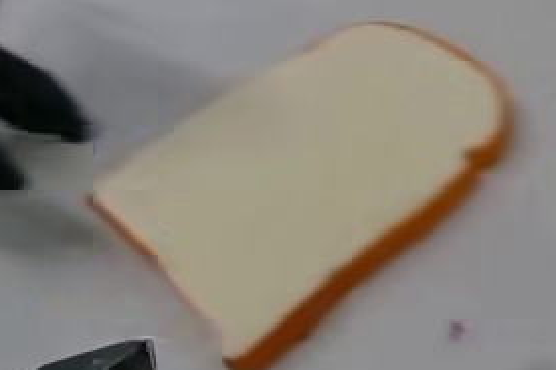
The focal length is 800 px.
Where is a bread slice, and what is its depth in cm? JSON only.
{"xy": [286, 146], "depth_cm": 28.5}
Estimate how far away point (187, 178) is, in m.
0.288
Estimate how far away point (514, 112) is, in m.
0.284
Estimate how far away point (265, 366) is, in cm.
24.3
